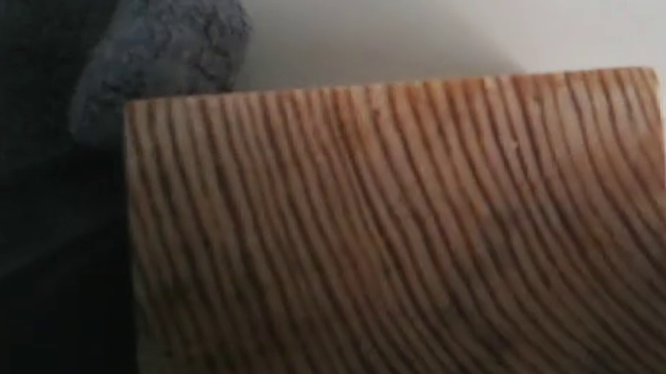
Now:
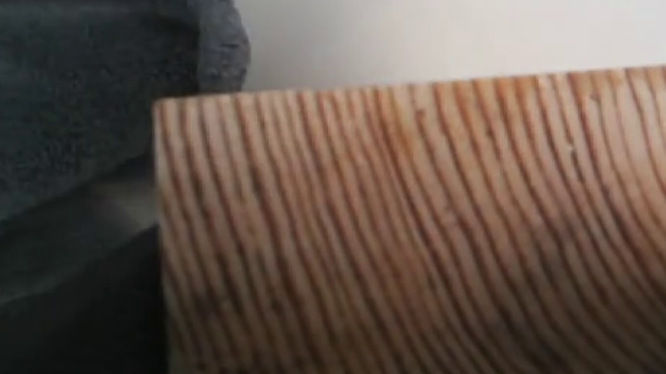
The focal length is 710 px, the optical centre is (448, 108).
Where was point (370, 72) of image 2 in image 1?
[456, 9]
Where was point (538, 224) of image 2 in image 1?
moved
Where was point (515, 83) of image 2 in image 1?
moved
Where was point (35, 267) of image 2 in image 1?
[17, 238]
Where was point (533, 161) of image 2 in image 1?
moved
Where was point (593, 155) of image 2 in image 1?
moved
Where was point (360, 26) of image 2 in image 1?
out of view
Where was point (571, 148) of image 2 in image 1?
moved
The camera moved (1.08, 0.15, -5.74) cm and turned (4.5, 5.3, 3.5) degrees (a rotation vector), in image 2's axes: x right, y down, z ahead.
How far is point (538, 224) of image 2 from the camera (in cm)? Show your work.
Same point in image 1: it moved, so can't triangulate
Estimated depth ~ 9.0 cm
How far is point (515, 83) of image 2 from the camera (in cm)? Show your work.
Same point in image 1: it moved, so can't triangulate
Estimated depth ~ 9.2 cm
